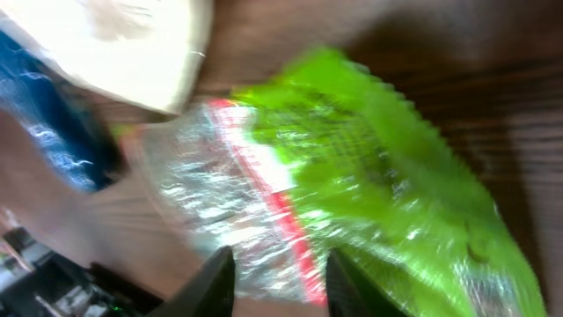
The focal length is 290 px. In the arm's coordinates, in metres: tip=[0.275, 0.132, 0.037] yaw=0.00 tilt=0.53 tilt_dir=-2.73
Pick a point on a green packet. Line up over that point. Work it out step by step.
Green packet: pixel (372, 210)
Where the gripper would land: (331, 176)
Offset right in the picture ≈ 0.022 m
Offset up in the picture ≈ 0.009 m, after correcting for the viewing angle (in raw pixels, the point is below the landing spot)
Picture right, in the arm's axes = (cos(yaw), sin(yaw)) = (cos(0.00), sin(0.00)) = (1.000, 0.000)
Picture up, in the arm's axes = (-sin(yaw), cos(yaw)) = (0.000, 1.000)
Move = offset right × picture right + offset up × picture up = 0.022 × (1.000, 0.000) + 0.009 × (0.000, 1.000) = (0.022, 0.009) m
Goal = tip + move = (0.275, 0.132) + (0.022, 0.009) = (0.297, 0.141) m
Length of the move = √(0.022² + 0.009²) = 0.024 m
Already lined up (within 0.02 m)? 0.024 ≥ 0.02, so no
